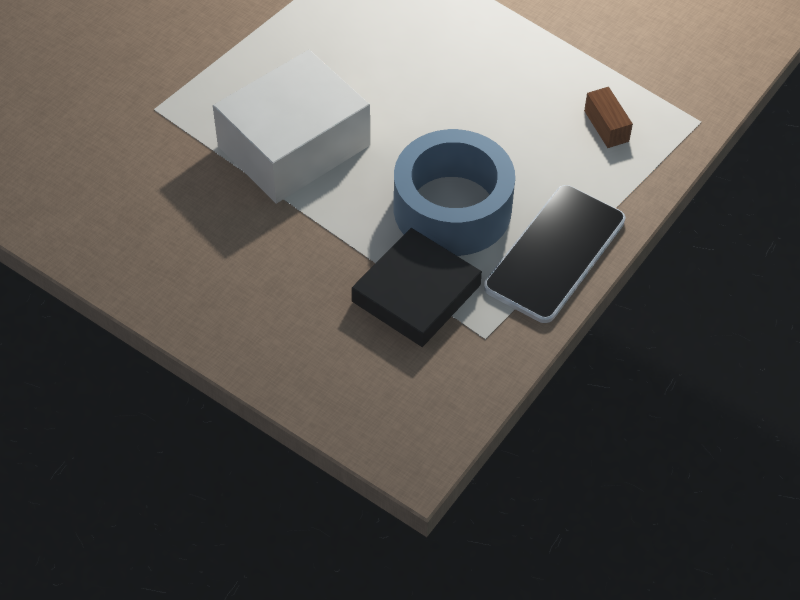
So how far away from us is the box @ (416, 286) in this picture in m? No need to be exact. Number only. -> 1.3
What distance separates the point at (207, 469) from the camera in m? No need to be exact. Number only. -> 2.3
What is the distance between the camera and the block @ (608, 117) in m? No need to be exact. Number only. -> 1.4
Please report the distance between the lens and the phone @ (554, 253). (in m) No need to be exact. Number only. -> 1.4
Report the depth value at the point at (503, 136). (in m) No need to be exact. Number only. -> 1.5
